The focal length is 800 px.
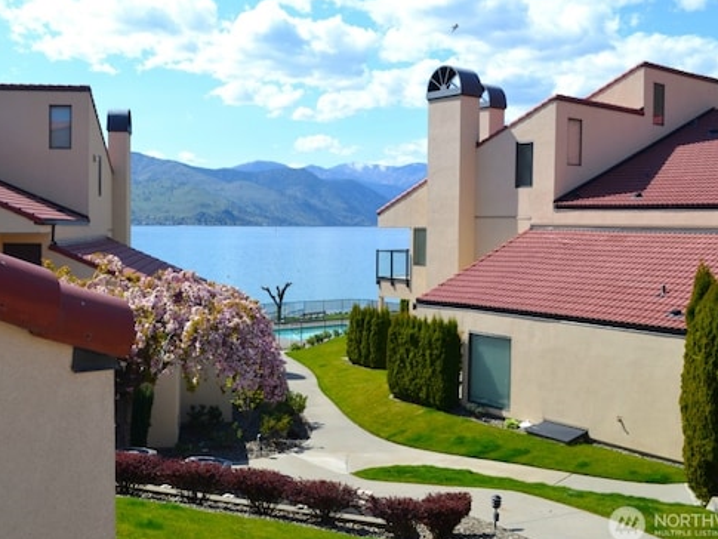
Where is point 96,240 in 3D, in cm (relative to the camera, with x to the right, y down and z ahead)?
(-1032, -113, 3120)

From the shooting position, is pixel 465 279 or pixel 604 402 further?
pixel 465 279

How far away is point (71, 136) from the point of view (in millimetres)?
28397

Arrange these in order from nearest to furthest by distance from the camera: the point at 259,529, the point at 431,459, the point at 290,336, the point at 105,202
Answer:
the point at 259,529
the point at 431,459
the point at 105,202
the point at 290,336

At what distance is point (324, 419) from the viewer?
27.2 m

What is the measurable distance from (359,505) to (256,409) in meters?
12.6

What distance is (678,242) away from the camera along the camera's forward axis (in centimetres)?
2436

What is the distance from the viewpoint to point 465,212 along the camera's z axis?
3184cm

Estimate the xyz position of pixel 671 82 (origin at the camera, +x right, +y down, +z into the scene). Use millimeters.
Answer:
(12325, -7407, 32375)

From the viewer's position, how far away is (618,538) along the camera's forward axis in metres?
13.8

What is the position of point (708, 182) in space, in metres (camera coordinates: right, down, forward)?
(11.25, -2.80, 26.55)

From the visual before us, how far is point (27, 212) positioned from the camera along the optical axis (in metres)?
21.9

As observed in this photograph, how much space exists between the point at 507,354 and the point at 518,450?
3825 mm

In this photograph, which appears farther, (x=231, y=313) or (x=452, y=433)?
(x=452, y=433)

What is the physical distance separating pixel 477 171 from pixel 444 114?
2.61 metres

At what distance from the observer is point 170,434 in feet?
75.0

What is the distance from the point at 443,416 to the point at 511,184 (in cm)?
1000

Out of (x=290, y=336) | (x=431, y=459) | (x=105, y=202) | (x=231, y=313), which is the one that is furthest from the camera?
(x=290, y=336)

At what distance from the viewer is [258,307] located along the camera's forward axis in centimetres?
1922

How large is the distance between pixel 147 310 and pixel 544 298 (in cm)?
1208

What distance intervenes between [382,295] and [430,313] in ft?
35.9

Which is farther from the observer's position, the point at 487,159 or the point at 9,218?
the point at 487,159

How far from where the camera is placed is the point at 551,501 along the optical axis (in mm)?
16470
